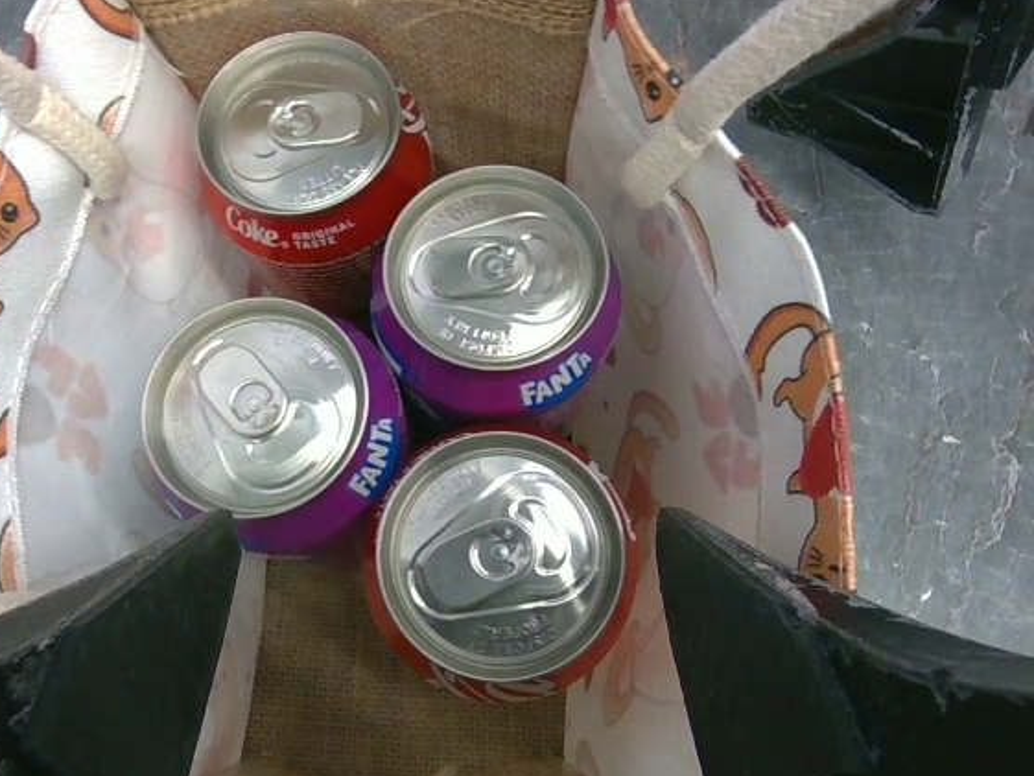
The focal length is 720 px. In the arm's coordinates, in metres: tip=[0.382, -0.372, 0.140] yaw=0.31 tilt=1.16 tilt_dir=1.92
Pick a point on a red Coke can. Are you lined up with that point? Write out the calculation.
Red Coke can: at (308, 137)
Where the gripper would land if lowered vertically: (448, 528)
Offset right in the image ≈ -0.034 m
Offset up in the image ≈ 0.100 m
Image right, in the arm's axes = (cos(yaw), sin(yaw)) = (cos(0.31), sin(0.31)) = (0.952, 0.305)
Image up, in the arm's axes = (-sin(yaw), cos(yaw)) = (-0.305, 0.952)
Move = offset right · image right + offset up · image up = -0.034 · (0.952, 0.305) + 0.100 · (-0.305, 0.952) = (-0.063, 0.085) m
New position = tip + move = (0.382, -0.372) + (-0.063, 0.085) = (0.319, -0.287) m
Length of the move = √((-0.063)² + 0.085²) = 0.106 m
Lined up (within 0.02 m)? 0.106 ≥ 0.02, so no
